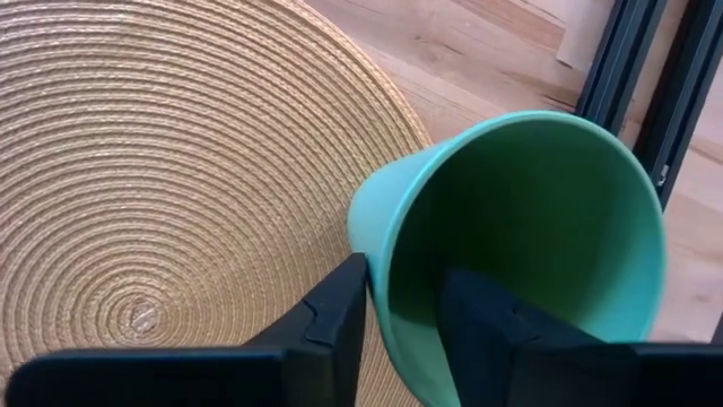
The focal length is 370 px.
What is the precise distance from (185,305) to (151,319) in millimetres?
18

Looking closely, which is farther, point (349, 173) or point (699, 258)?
point (699, 258)

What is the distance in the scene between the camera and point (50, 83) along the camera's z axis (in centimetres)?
16.6

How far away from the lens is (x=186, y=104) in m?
0.18

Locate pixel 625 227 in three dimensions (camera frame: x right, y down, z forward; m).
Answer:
(0.076, 0.007, 0.108)

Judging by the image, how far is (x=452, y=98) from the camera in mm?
221

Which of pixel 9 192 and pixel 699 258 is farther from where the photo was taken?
pixel 699 258

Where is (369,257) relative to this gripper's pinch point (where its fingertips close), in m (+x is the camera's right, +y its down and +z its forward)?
(-0.010, -0.005, -0.011)

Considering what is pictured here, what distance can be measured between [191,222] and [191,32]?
9.4 centimetres

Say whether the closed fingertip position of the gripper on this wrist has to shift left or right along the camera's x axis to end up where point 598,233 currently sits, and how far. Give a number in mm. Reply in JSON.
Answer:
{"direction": "right", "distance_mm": 63}

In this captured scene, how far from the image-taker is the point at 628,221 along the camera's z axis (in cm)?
10.7

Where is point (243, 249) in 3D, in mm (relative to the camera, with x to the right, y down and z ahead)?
(-67, 24, 197)

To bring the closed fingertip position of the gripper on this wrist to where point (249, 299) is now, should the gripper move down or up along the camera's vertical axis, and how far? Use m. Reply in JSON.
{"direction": "down", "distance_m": 0.033}

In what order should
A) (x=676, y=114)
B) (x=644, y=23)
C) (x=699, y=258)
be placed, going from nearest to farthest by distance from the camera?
(x=644, y=23)
(x=676, y=114)
(x=699, y=258)

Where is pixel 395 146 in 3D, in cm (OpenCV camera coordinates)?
(1.6, -3.4, 21.1)

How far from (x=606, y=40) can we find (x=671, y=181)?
11.0 cm

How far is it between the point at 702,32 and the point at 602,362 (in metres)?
0.32

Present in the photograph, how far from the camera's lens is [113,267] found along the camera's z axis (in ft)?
0.59

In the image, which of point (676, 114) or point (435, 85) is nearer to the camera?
point (435, 85)

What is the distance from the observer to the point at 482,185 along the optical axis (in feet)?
0.51

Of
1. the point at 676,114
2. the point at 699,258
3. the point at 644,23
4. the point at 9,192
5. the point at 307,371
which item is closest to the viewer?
the point at 307,371

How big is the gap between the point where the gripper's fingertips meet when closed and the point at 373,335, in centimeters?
12.5

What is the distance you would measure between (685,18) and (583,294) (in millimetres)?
261

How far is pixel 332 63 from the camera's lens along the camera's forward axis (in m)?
0.20

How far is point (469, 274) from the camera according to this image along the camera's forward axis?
3.50 inches

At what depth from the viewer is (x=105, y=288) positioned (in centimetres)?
18.1

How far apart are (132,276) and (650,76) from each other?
351 millimetres
